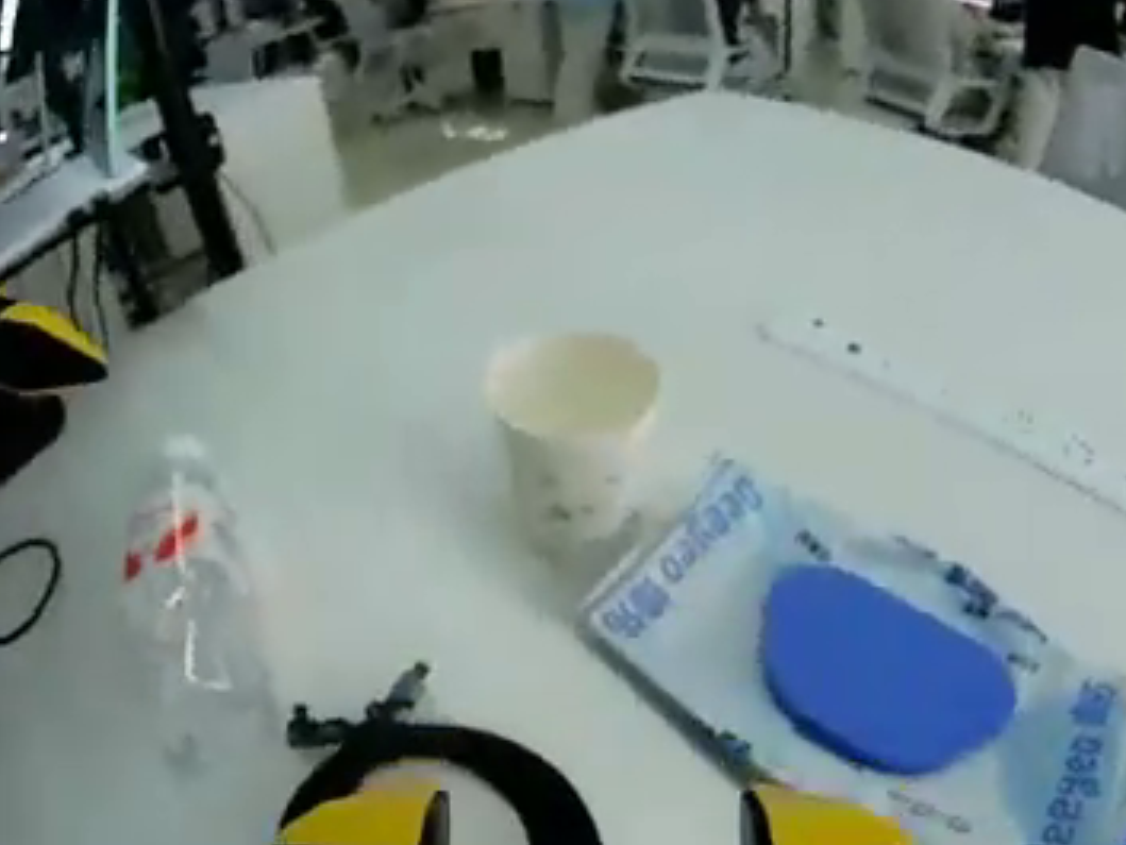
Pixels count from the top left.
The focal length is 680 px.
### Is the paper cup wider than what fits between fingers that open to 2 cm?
Yep.

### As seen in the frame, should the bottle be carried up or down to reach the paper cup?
up

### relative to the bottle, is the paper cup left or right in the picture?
right

